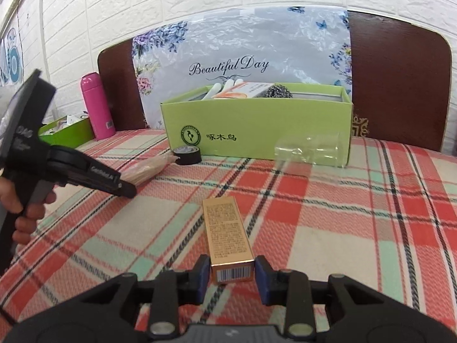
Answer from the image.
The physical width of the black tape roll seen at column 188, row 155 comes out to 35 mm.
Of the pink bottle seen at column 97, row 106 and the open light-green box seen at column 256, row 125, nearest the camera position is the open light-green box.
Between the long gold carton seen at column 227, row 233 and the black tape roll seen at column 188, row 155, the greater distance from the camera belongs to the black tape roll.
